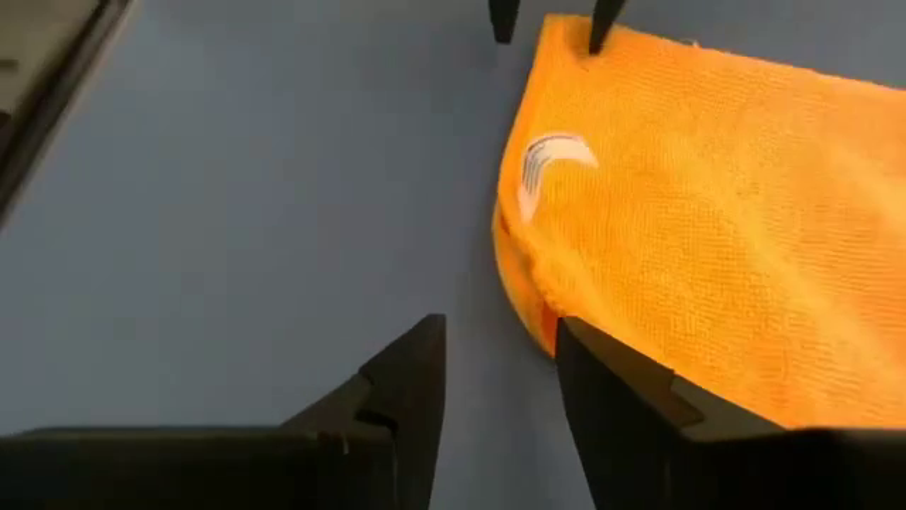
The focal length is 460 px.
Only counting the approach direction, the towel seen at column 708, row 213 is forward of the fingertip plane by 6 centimeters.
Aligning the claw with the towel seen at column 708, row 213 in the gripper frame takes 8 centimeters to the right and 1 centimeter up.
